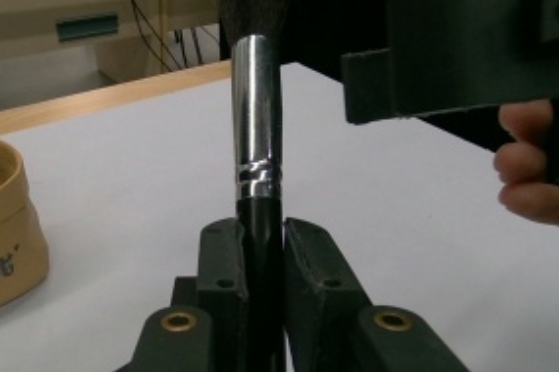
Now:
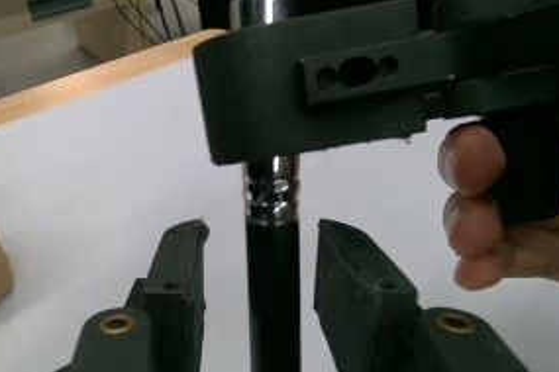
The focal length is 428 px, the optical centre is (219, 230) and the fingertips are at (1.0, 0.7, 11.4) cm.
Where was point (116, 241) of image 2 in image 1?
[147, 240]
